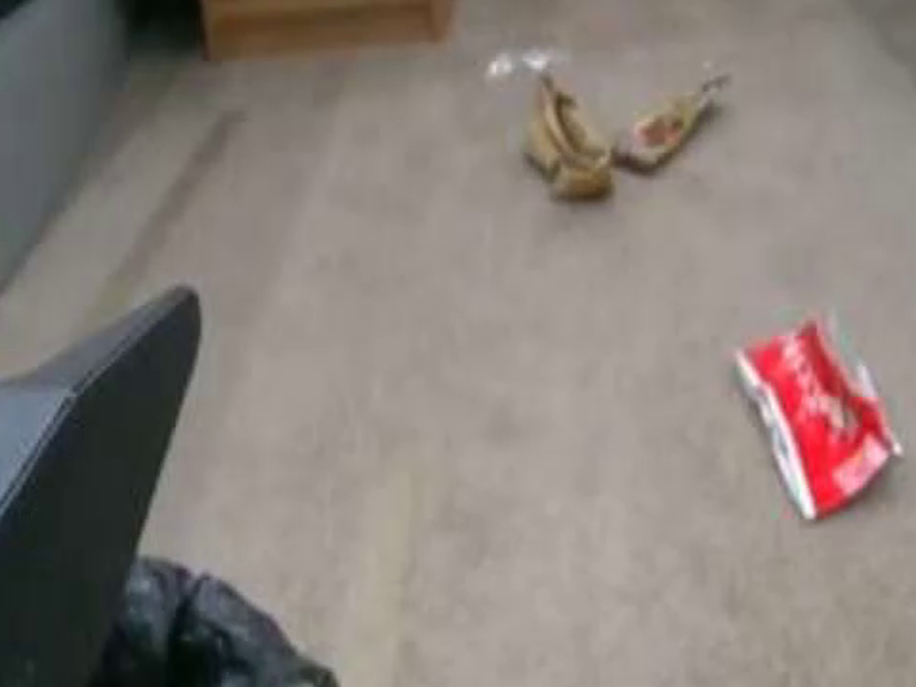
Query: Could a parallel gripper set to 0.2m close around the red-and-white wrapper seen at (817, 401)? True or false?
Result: true
